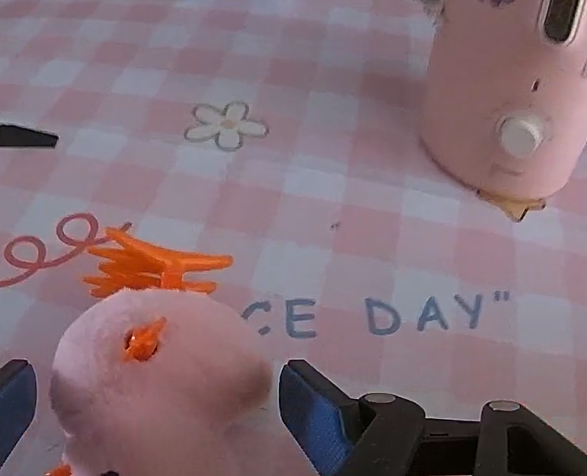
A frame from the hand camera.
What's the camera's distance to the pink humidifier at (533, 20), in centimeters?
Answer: The camera is 18.5 centimeters from the pink humidifier at (533, 20).
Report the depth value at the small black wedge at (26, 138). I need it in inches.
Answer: 10.0 inches from the camera.
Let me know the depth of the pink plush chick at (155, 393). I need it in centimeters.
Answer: It's 13.2 centimeters away.
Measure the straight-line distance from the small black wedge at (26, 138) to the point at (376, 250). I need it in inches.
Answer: It comes to 6.8 inches.
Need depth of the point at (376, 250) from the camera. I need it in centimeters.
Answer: That's 22.7 centimeters.
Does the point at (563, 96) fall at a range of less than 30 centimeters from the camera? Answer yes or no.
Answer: Yes.
